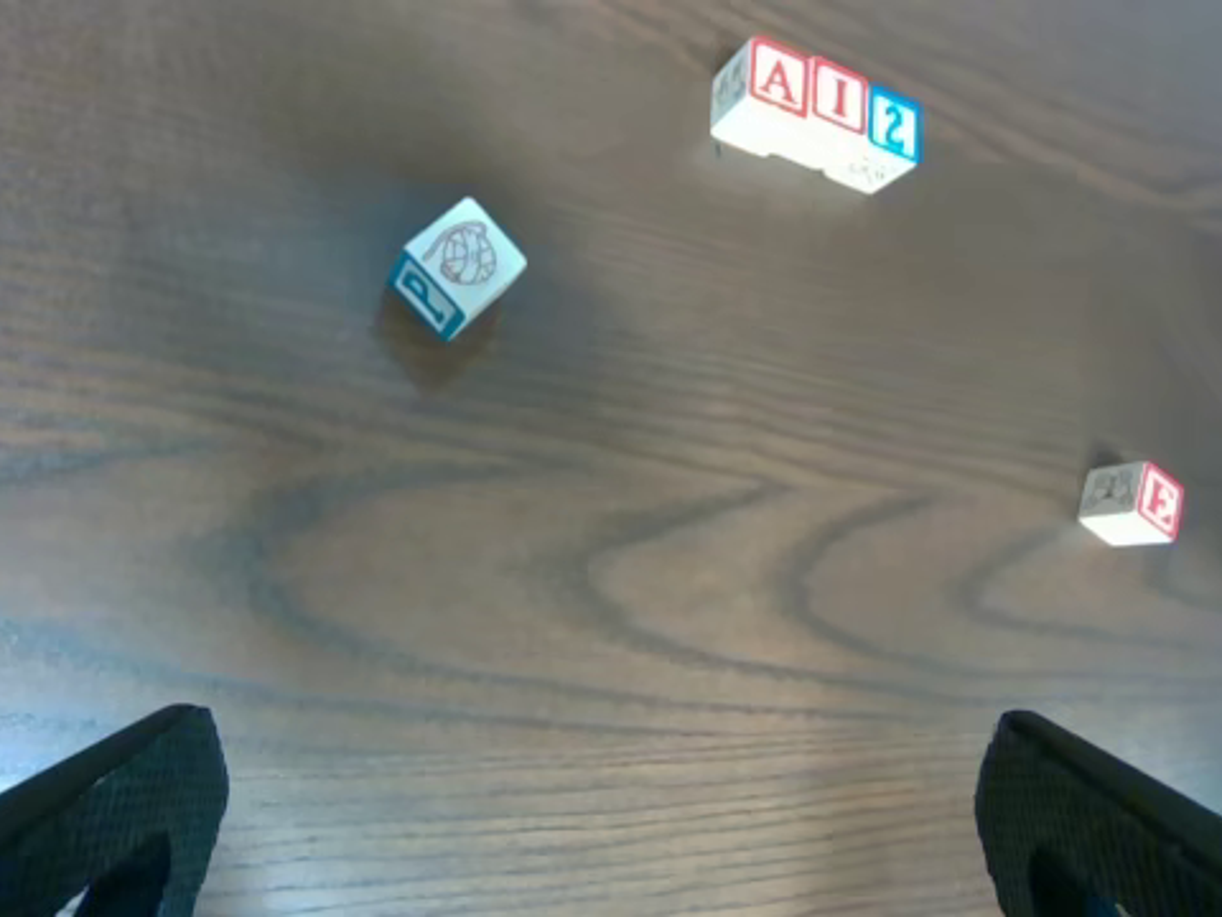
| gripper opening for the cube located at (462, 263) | 40 mm. |
